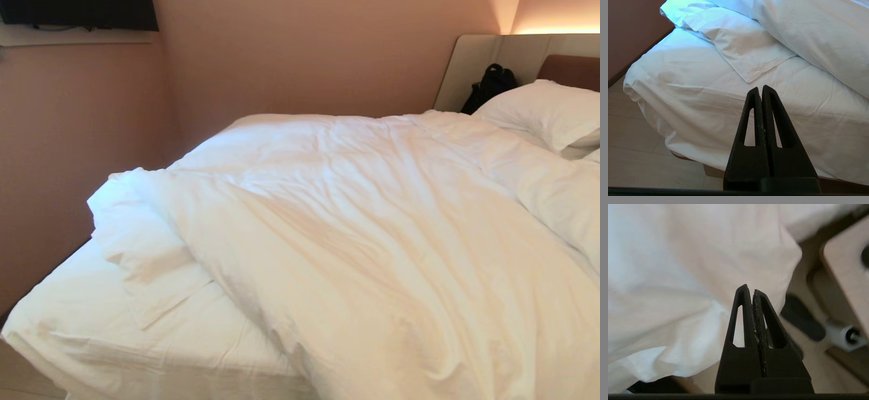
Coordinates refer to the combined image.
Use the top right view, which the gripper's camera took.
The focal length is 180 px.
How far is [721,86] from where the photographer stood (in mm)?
442

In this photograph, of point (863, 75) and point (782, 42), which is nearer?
point (863, 75)

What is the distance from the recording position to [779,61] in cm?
47.8

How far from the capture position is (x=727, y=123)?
0.469 m

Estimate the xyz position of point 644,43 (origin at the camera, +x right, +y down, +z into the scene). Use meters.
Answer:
(-0.833, -0.480, 1.606)

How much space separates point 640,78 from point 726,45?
0.241m

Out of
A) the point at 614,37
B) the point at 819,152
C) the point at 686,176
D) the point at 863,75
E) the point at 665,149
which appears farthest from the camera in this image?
the point at 614,37

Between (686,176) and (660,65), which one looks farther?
(686,176)

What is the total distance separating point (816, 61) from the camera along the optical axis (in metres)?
0.432

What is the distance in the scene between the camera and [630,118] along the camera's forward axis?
1076mm

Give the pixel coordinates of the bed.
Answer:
(660,90)

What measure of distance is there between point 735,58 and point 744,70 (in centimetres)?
4.6

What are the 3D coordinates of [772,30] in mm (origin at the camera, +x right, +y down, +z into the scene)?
(96, -190, 498)

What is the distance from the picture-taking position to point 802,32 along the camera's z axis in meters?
0.433

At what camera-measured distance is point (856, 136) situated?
412mm

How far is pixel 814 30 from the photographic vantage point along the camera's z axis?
41.9cm

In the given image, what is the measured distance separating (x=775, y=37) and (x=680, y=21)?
13.69 inches

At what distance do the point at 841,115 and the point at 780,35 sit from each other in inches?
10.15
